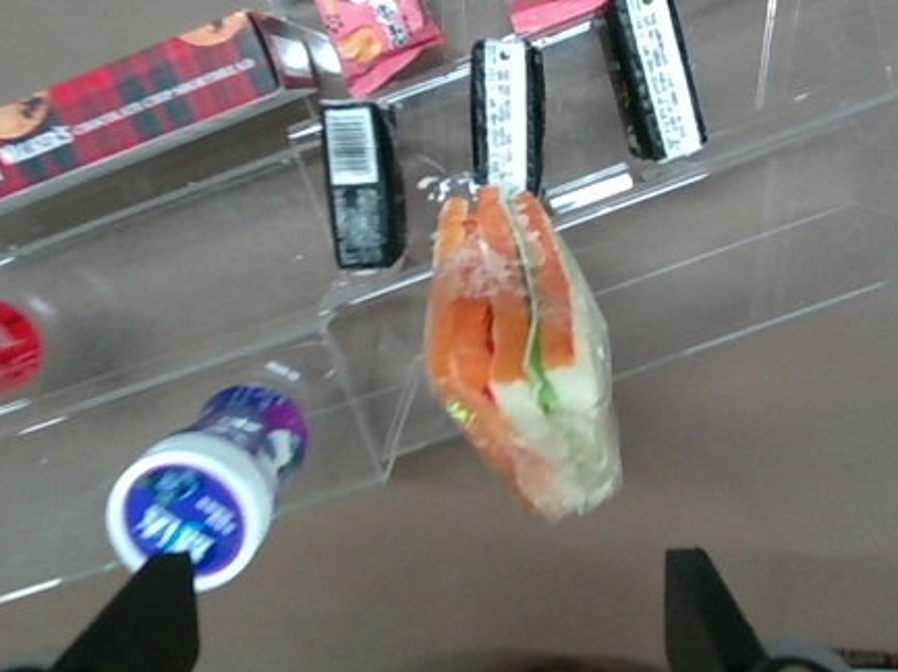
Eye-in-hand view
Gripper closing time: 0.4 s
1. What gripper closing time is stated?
The stated gripper closing time is 0.4 s.
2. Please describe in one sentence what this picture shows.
The picture shows a wrapped sandwich, a purple container with a white lid, and several packaged snacks on and around a clear plastic rack, with two dark gripper fingers at the bottom edge.
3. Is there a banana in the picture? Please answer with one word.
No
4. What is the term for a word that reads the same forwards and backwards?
A palindrome
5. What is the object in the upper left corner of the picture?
It is a red and black plaid box with cookies pictured on it.
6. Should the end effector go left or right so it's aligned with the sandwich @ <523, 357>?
Right
